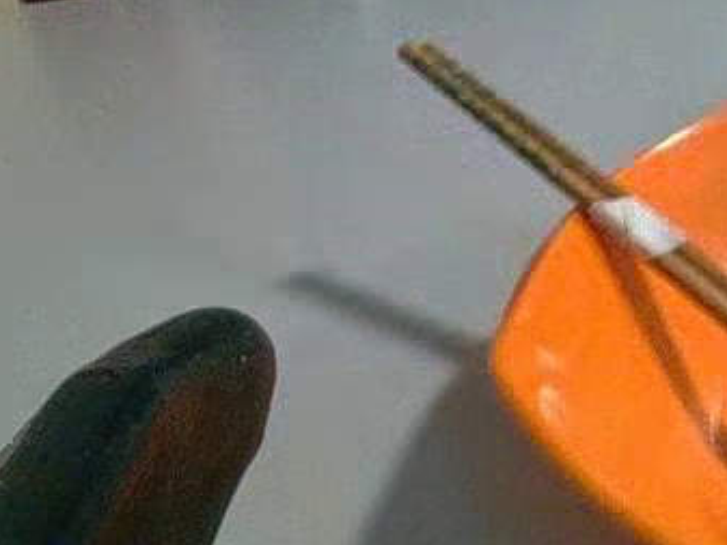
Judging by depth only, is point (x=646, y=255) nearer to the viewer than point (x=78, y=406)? No
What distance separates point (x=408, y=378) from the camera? Roughly 0.288 m
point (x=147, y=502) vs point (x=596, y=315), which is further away Point (x=596, y=315)
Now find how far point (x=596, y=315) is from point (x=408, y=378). Roughly 0.080 m
